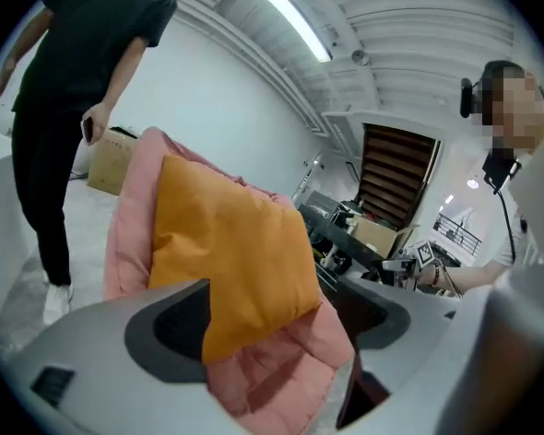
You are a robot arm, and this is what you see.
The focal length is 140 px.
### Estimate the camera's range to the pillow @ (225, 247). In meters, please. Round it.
0.22 m

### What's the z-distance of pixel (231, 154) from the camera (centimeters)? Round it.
236 cm

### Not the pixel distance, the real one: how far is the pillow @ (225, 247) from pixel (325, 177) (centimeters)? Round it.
453 cm

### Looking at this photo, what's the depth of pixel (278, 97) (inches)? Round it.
87 in

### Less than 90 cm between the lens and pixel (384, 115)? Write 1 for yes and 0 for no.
0

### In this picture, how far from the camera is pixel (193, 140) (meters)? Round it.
1.87 m

